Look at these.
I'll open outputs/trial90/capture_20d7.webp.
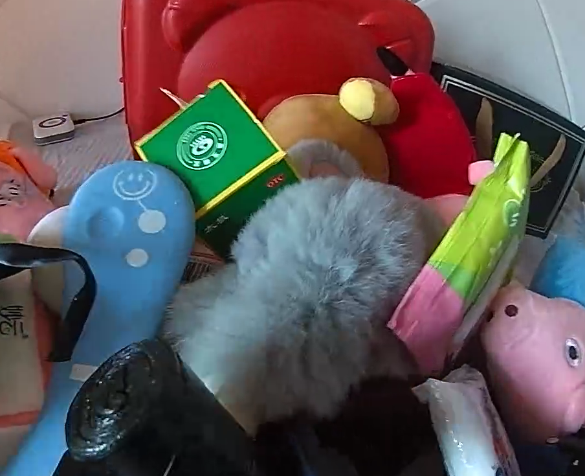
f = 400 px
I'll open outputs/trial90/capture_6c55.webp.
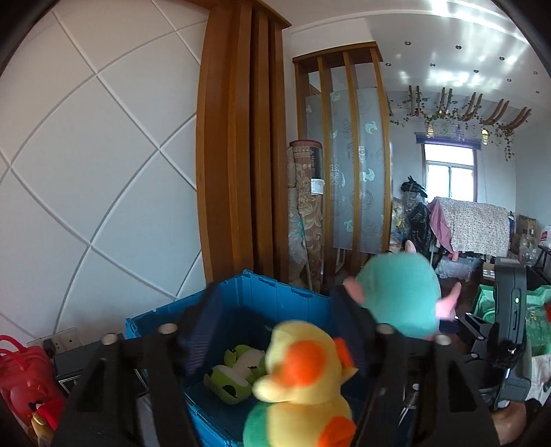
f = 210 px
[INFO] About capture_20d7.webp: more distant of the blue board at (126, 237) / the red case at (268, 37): the red case
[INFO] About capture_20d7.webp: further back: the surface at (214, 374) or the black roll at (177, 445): the surface at (214, 374)
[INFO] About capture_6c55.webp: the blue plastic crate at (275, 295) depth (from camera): 0.57 m
